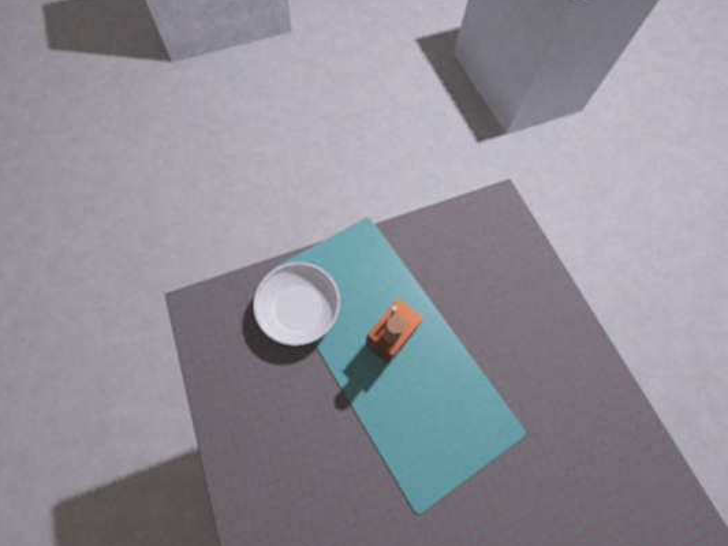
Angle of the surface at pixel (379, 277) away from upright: 90°
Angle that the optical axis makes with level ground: 68°
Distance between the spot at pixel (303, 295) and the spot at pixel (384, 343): 176mm
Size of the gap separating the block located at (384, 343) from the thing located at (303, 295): 58mm
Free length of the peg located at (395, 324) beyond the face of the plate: 62mm
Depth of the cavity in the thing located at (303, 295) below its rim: 31mm
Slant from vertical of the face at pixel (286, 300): 89°
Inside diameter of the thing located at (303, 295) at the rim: 136mm
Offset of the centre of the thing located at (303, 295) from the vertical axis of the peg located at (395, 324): 164mm
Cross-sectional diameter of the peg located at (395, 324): 25mm
